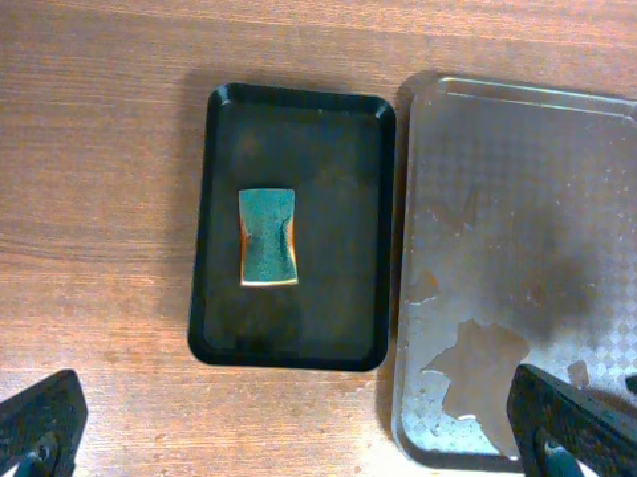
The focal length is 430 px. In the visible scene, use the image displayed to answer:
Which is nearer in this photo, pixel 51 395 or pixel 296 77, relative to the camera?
pixel 51 395

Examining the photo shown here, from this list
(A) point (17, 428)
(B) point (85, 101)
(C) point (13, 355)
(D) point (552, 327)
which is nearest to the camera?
(A) point (17, 428)

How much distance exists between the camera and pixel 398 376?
0.45 metres

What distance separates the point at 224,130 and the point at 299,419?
307 millimetres

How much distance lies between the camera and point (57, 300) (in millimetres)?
412

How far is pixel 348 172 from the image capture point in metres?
0.47

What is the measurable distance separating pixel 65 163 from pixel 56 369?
20.5 cm

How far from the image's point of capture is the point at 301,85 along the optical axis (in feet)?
1.55

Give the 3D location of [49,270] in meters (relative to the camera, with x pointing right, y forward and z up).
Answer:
(-0.267, 0.414, -0.032)

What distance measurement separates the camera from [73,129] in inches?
17.07

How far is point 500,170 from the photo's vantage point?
0.49 meters

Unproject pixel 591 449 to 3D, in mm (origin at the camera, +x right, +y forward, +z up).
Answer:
(44, 71, -34)

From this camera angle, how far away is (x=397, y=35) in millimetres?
493

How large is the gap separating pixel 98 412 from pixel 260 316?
7.14 inches

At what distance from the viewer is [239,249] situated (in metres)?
0.44

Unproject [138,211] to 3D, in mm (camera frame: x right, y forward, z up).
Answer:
(-184, 433, 28)

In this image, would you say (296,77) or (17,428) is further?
(296,77)

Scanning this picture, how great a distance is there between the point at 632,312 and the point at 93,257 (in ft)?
1.91

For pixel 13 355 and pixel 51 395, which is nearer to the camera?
pixel 51 395

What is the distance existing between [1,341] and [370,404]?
369 millimetres

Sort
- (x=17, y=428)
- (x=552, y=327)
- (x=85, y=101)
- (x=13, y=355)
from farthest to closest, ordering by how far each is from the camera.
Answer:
1. (x=552, y=327)
2. (x=85, y=101)
3. (x=13, y=355)
4. (x=17, y=428)

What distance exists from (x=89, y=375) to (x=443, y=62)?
0.50 m

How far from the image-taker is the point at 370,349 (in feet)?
1.47
